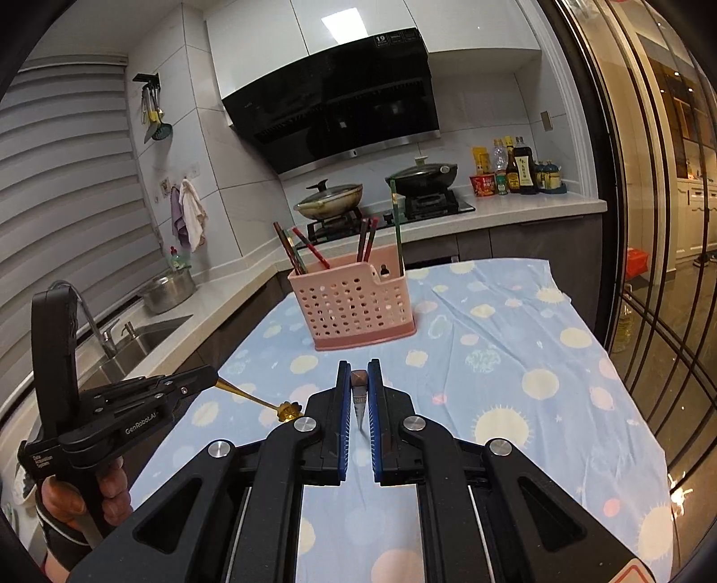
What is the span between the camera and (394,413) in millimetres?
85

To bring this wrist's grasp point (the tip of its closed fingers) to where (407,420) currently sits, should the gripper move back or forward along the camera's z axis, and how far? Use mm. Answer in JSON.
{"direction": "back", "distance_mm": 52}

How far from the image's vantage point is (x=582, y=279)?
33.59 inches

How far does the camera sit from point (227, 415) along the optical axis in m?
0.384

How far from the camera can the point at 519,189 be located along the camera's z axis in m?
1.075

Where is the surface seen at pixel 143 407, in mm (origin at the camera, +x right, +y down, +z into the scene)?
(-122, 59, 112)

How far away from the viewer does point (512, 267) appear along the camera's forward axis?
568 mm

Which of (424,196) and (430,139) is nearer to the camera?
(424,196)

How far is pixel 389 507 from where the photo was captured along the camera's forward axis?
210 millimetres

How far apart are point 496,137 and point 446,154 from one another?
1.000ft

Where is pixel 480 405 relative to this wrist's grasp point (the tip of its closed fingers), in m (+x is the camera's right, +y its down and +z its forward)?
(0.141, 0.086, 0.161)

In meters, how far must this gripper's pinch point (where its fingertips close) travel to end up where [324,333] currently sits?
0.359

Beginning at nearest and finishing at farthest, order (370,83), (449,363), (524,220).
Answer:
(449,363) < (524,220) < (370,83)

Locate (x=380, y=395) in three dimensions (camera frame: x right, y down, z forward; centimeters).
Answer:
(0.7, 3.3, 9.3)

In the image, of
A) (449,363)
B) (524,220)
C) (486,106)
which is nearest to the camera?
(449,363)

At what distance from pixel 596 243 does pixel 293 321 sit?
1.120 metres

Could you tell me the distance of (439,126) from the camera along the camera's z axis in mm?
1189

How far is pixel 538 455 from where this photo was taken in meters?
0.203

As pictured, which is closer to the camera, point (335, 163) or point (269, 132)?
point (269, 132)

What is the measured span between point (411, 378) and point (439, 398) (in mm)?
57

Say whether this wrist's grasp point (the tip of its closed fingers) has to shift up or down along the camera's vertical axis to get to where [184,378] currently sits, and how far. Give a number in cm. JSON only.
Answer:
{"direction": "down", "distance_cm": 2.3}

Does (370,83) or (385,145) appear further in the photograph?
(385,145)

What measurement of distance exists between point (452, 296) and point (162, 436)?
0.705 m

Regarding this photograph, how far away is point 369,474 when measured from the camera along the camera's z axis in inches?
9.89

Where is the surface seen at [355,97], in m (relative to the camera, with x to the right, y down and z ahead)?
(-0.022, -0.864, 0.949)

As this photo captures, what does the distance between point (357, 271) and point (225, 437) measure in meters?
0.324

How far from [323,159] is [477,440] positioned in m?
1.419
